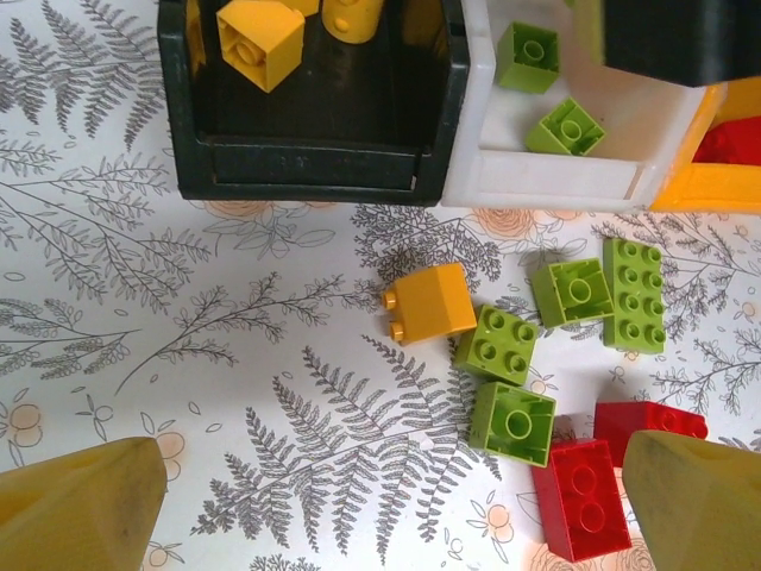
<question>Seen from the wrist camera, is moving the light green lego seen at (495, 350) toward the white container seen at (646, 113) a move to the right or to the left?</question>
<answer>right</answer>
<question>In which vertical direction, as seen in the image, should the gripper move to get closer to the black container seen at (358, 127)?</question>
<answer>up</answer>
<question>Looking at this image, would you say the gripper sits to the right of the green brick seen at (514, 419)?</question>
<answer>no</answer>
